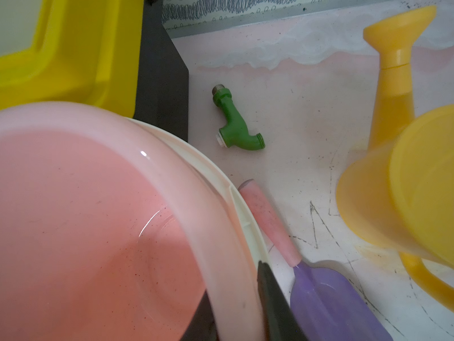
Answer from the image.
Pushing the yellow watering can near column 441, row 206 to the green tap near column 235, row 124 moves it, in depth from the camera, farther
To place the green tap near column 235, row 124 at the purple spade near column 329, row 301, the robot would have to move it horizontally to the right in the image.
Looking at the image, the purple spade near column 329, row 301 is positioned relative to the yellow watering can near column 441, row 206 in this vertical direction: down.
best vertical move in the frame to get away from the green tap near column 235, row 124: down
